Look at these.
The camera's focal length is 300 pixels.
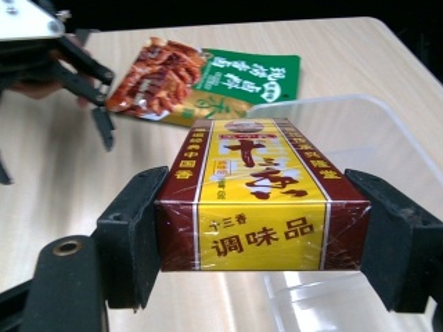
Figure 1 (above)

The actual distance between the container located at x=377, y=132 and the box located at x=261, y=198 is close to 24.3 centimetres.
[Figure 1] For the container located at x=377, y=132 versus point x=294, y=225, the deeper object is the container located at x=377, y=132.
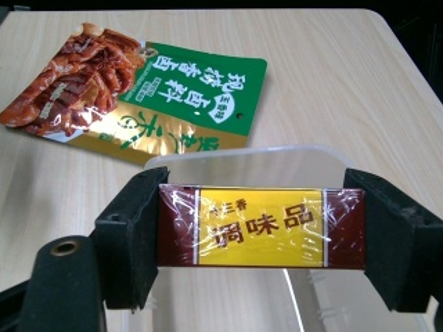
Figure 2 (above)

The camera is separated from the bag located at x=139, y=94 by 30.2 centimetres.
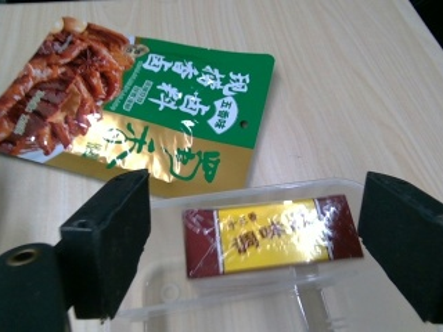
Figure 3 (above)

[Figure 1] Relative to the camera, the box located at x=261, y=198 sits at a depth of 8.1 centimetres.
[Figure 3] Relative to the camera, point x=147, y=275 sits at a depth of 20.9 centimetres.
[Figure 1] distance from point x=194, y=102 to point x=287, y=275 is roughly 22.6 centimetres
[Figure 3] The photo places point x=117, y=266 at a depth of 7.3 centimetres.
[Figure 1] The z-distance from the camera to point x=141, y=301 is 7.2 centimetres.
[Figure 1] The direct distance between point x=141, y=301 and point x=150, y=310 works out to 19.5 centimetres.
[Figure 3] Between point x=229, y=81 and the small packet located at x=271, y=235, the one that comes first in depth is the small packet located at x=271, y=235.
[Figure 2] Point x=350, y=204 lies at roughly 8.4 centimetres from the camera.
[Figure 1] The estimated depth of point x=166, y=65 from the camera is 41.1 centimetres.
